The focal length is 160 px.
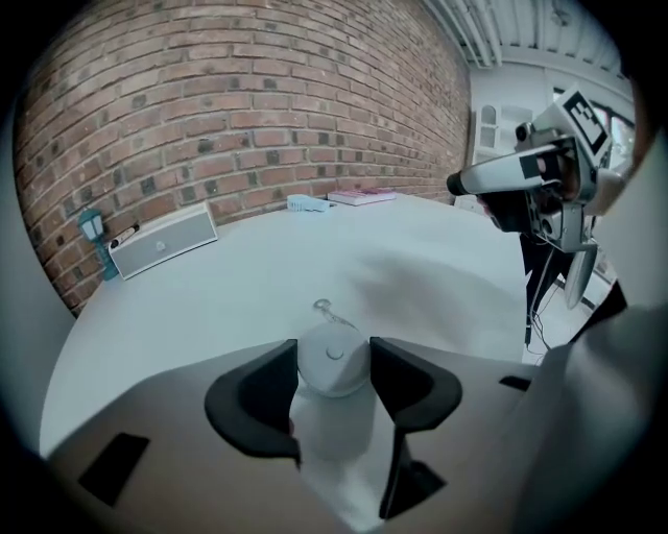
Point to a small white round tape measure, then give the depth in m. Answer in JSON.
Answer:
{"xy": [332, 365], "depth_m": 0.085}

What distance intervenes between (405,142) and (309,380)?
108.4 cm

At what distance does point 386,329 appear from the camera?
0.430 feet

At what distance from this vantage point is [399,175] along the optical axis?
31.76 inches

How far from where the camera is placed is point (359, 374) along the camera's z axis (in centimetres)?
8.4

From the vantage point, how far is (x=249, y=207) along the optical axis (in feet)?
1.436

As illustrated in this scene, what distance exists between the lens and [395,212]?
439 mm

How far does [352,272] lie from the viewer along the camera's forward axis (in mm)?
202

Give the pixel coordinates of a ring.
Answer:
[324, 308]

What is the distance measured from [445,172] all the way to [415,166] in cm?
68.9

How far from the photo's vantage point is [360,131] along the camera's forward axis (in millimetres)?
535

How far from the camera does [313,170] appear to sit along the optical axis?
0.508 m

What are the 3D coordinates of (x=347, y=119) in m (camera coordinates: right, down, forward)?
(0.057, -0.557, 0.476)

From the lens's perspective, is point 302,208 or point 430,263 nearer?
point 430,263

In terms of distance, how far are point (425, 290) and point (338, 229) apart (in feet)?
0.688

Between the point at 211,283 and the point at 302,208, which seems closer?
the point at 211,283

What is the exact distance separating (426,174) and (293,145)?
106.0 cm

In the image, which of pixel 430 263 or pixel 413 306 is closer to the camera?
pixel 413 306

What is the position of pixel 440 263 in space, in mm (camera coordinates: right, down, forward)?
(167, -2, 214)
